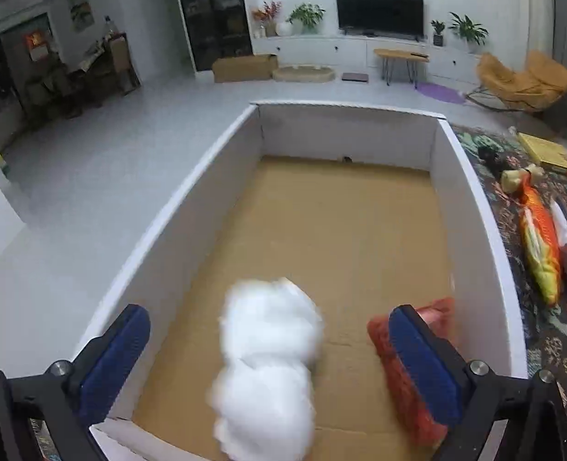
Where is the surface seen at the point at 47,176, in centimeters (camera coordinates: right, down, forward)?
(-212.6, -47.9, 186.8)

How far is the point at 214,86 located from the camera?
2677mm

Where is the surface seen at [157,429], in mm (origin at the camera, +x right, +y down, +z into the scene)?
(-108, 178, 187)

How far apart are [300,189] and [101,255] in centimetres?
122.2

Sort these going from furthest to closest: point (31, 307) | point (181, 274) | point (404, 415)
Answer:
point (31, 307)
point (181, 274)
point (404, 415)

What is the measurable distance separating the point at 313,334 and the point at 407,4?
3.132 metres

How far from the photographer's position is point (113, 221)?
135.4 centimetres

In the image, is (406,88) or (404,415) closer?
(404,415)

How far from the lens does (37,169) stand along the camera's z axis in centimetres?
201.7

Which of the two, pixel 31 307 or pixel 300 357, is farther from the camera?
pixel 31 307

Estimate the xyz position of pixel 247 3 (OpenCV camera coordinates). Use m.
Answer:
(-0.349, -2.457, 2.329)

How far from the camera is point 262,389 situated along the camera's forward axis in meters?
0.159

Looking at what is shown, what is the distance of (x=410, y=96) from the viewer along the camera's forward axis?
6.826ft

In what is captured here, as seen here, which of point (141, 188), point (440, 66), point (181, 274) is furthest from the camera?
point (440, 66)

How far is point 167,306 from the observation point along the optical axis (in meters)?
0.256

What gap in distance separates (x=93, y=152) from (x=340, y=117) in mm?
2397

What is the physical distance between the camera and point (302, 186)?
0.422m

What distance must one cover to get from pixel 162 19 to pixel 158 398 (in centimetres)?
441.6

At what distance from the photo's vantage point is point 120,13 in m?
2.522

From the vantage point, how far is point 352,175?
17.02 inches

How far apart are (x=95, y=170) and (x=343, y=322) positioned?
2.170 m

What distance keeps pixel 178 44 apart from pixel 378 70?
286.4 centimetres

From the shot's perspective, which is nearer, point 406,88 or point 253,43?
point 406,88
